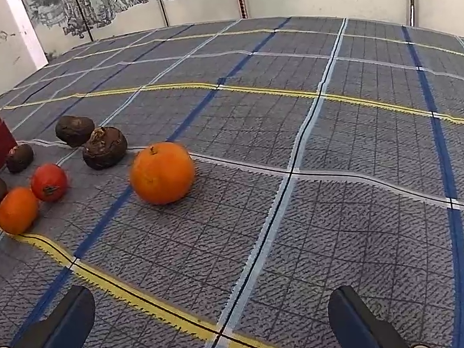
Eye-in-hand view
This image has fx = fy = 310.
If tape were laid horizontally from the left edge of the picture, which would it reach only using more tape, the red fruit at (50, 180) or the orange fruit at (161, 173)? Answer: the orange fruit
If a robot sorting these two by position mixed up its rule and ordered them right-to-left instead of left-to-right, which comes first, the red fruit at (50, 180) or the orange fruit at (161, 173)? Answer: the orange fruit
